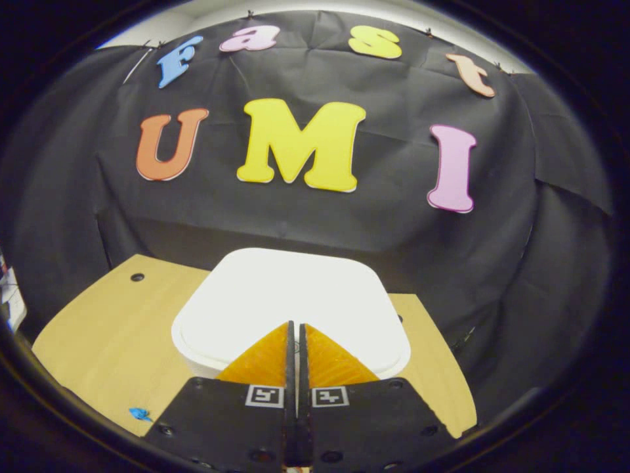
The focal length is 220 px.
* **the point at (308, 90) distance to camera:** 475 millimeters.
* **the point at (246, 238) z-depth:** 626 millimeters.
* **viewer distance to the point at (256, 364):** 89 millimeters.
* **the point at (222, 318)/the point at (251, 240) closer to camera:** The point at (222, 318).
* **the point at (348, 136) distance to camera:** 517 millimeters.
